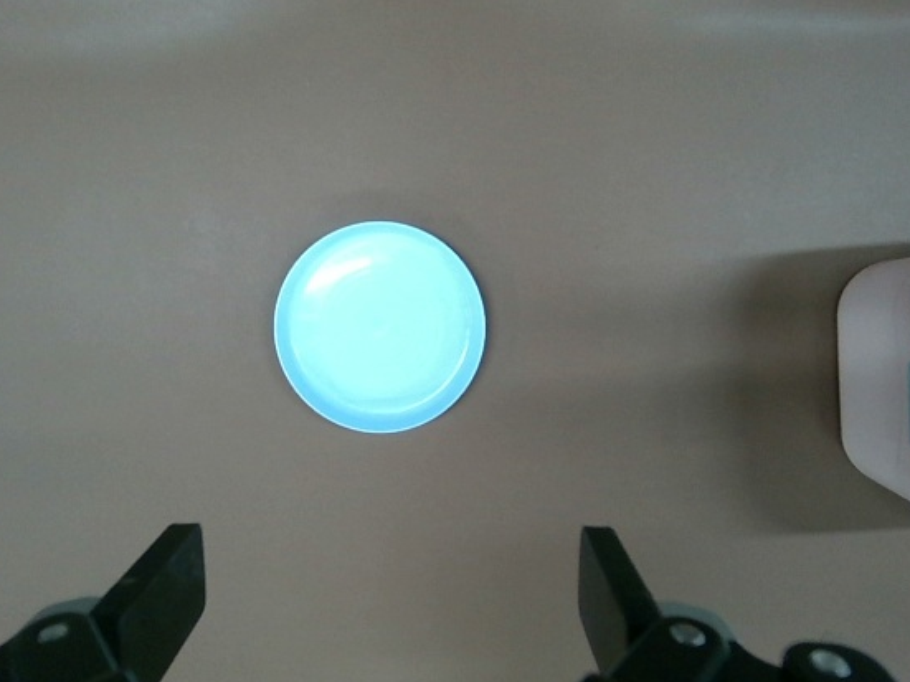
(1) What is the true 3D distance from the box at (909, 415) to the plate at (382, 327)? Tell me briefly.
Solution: The box at (909, 415) and the plate at (382, 327) sit about 39.9 cm from each other.
